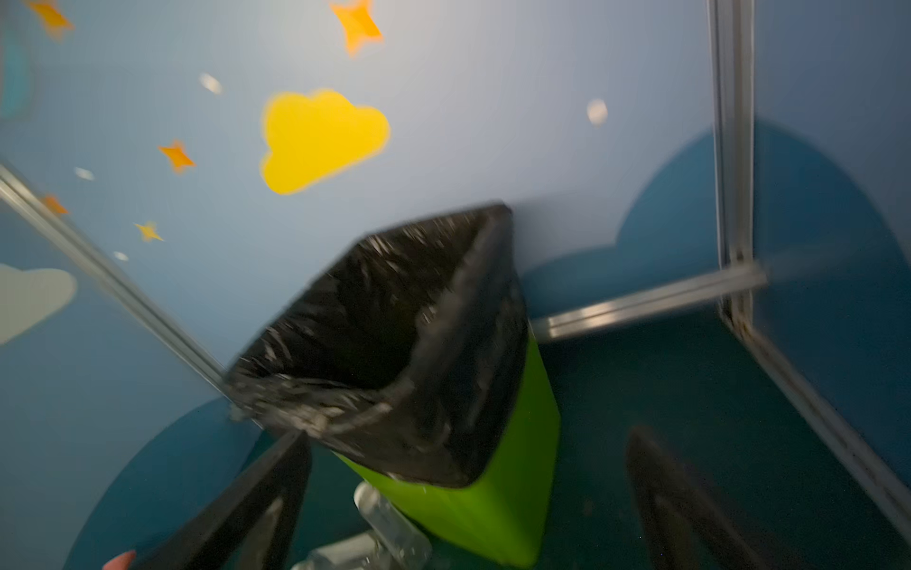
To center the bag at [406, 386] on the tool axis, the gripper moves 3.8cm left and 10.2cm down.
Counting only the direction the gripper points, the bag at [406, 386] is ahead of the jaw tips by 11.6cm.
